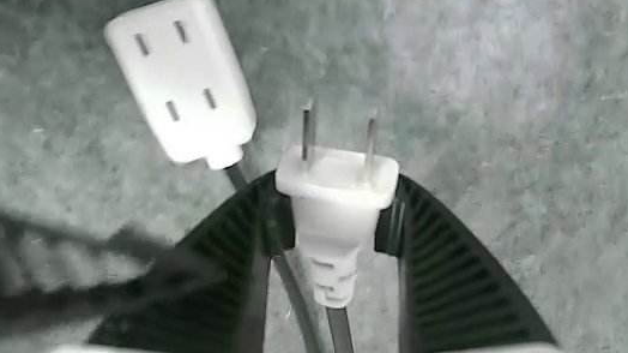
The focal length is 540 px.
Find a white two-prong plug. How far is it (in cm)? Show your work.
Pixel: (339, 190)
Edge pixels: (276, 180), (377, 222)
Apparent span = sqrt((377 - 276)^2 + (222 - 180)^2) = 109 px
Physical span: about 2.4 cm
Distance = focal length * physical span / apparent span = 540 * 2.4 / 109 = 11.9 cm
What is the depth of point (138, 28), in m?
0.167
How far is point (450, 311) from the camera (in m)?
0.089
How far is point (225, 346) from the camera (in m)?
0.080
